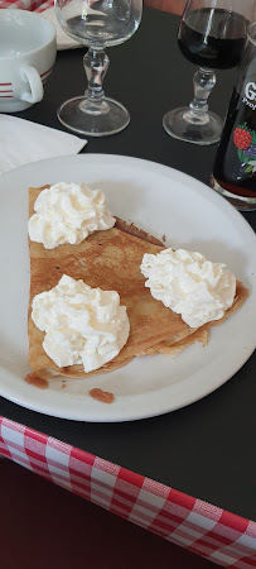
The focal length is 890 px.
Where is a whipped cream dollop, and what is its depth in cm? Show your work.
Location: (81, 324)
Opposite edges: (34, 297), (122, 347)
Size in the image = √((122 - 34)² + (347 - 297)²) = 101 px
Physical size ≈ 8.0 cm
Distance = focal length · physical size / size in the image = 890 · 8.0 / 101 = 70.5 cm
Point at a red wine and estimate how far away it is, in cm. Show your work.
Location: (213, 38)
Opposite edges: (178, 38), (245, 37)
Size in the image = √((245 - 178)² + (38 - 37)²) = 67 px
Physical size ≈ 6.5 cm
Distance = focal length · physical size / size in the image = 890 · 6.5 / 67 = 86.3 cm
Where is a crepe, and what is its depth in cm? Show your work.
Location: (111, 275)
Opposite edges: (30, 252), (204, 340)
Size in the image = √((204 - 30)² + (340 - 252)²) = 195 px
Physical size ≈ 16.8 cm
Distance = focal length · physical size / size in the image = 890 · 16.8 / 195 = 76.7 cm
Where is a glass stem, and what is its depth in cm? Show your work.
Location: (95, 80)
Opposite edges: (95, 113), (96, 49)
Size in the image = √((96 - 95)² + (113 - 49)²) = 64 px
Physical size ≈ 6.6 cm
Distance = focal length · physical size / size in the image = 890 · 6.6 / 64 = 91.8 cm
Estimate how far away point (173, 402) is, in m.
0.684
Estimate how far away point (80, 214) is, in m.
0.785
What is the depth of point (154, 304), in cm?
75.5
